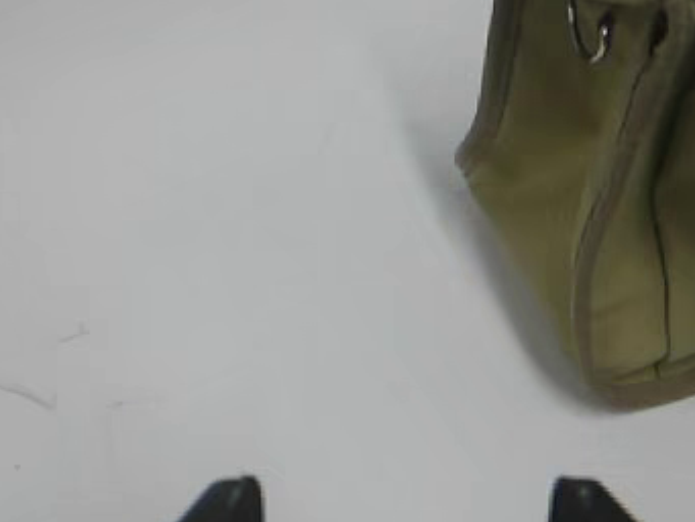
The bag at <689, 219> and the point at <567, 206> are 0.061 m apart.
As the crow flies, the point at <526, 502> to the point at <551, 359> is 0.069 m.
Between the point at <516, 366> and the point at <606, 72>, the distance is 0.126 m.
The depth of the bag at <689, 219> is 0.377 m.
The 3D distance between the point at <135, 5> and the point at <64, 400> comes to 0.285 m.
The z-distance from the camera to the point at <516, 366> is 0.420 m.
